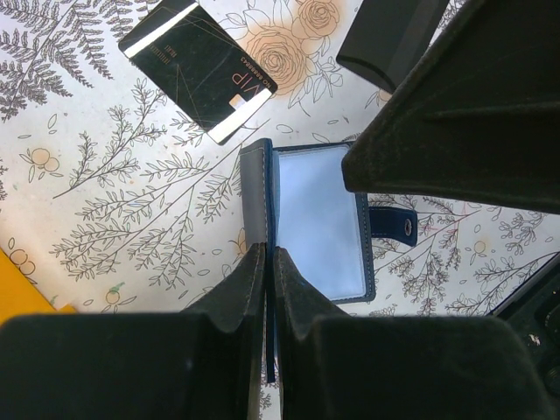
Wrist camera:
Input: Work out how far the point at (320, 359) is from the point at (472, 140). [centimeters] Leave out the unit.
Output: 8.4
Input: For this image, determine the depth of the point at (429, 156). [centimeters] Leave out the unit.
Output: 10.0
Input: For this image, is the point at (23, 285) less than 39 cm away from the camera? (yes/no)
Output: yes
